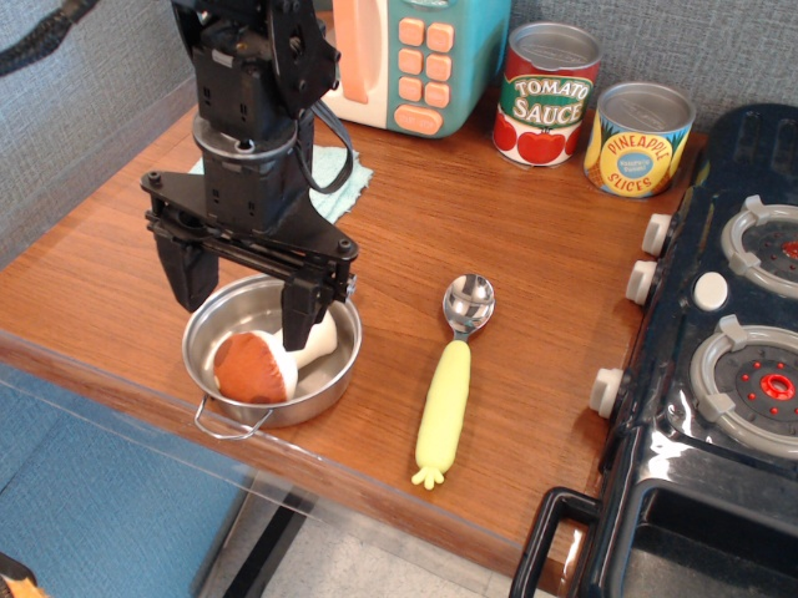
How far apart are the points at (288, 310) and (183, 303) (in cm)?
6.2
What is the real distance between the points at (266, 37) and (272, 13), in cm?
3.2
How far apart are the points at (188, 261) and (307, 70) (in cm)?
11.6
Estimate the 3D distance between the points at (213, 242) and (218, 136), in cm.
6.7
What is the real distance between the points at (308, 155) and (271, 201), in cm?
3.3
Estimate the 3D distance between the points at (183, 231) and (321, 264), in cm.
6.7
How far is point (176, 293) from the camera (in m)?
0.362
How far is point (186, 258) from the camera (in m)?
0.345
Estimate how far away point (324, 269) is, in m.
0.325
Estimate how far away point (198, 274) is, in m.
0.362
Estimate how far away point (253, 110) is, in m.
0.273
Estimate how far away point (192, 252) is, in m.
0.348
